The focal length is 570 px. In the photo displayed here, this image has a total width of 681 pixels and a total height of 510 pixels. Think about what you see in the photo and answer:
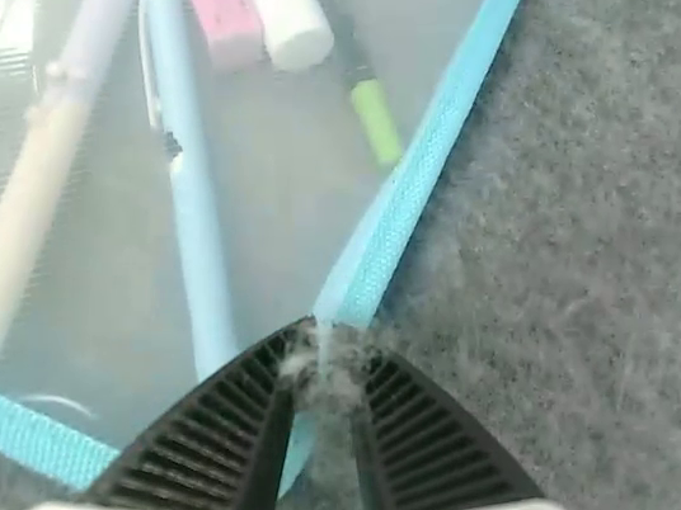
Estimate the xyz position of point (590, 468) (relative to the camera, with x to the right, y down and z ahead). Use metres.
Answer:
(0.070, 0.060, 0.159)

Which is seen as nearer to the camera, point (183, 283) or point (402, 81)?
point (183, 283)

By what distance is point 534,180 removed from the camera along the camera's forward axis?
0.182 meters

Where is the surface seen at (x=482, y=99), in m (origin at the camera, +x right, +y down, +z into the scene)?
(0.047, -0.052, 0.188)

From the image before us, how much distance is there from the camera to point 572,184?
0.182 m

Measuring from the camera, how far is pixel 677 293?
6.94 inches

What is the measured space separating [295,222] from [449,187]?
5.2 cm

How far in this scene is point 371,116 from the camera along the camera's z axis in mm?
177

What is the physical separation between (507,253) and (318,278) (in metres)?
0.061

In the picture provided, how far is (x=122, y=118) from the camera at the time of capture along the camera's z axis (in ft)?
0.550

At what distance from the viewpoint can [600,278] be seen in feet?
0.574

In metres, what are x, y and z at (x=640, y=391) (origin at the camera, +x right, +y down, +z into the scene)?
(0.089, 0.040, 0.167)

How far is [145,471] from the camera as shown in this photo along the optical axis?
0.086 meters

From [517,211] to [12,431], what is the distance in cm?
14.5

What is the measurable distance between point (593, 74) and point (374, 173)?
0.298ft

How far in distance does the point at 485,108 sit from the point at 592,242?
0.182 ft

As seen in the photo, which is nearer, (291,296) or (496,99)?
(291,296)

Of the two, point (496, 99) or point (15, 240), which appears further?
point (496, 99)

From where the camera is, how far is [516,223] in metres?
0.177

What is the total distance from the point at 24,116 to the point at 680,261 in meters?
0.203

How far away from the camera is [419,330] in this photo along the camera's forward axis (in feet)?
0.542
